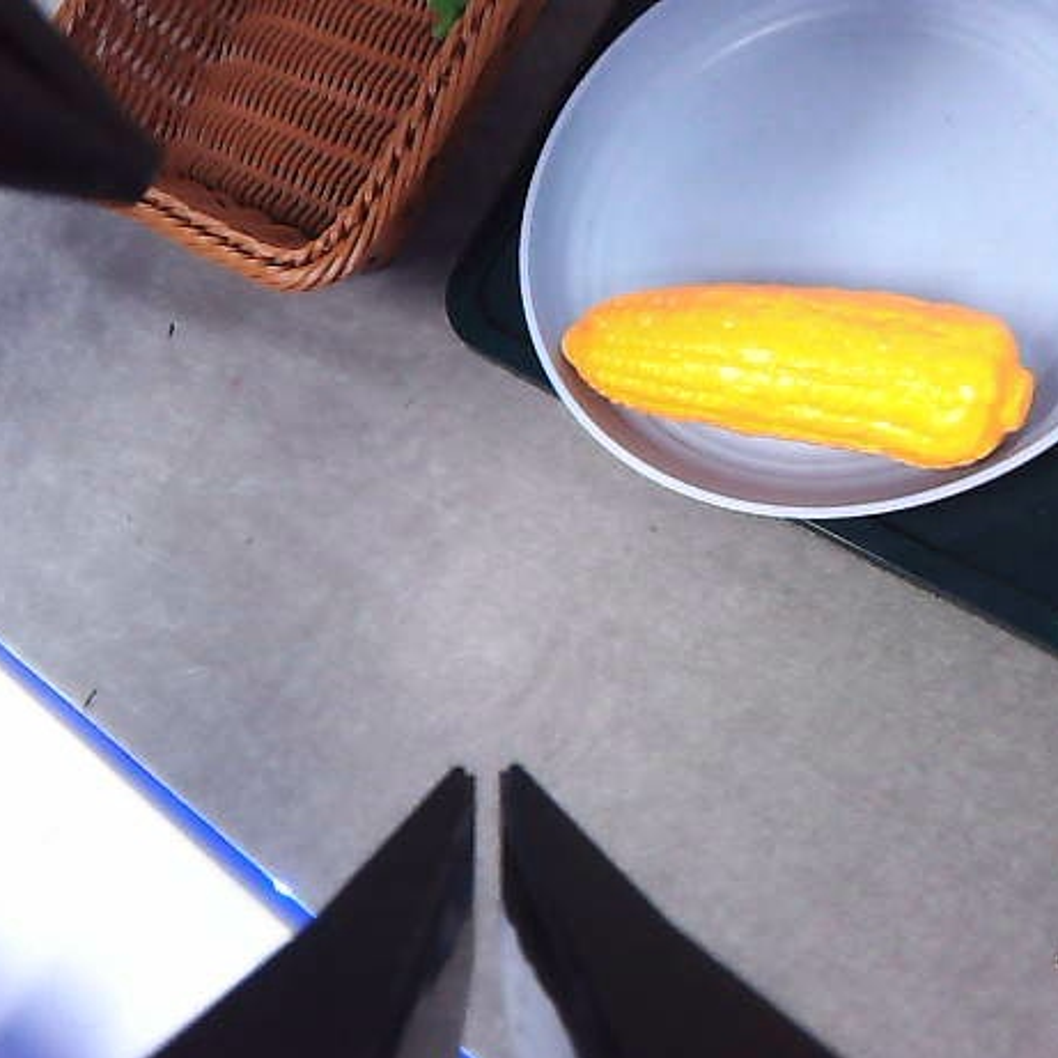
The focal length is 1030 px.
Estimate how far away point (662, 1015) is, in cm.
7.1
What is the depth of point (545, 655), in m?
0.350
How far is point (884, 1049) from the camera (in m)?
0.289
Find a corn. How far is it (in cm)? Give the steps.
Location: (797, 375)
Endpoints: (573, 322), (1030, 402)
Span in pixels = sqrt((1030 - 573)**2 + (402 - 322)**2) = 464 px
True span ~ 13.2 cm
Depth = focal length * true span / span in pixels = 1030 * 13.2 / 464 = 29.3 cm
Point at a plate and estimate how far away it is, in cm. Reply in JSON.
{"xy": [831, 138], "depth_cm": 34.9}
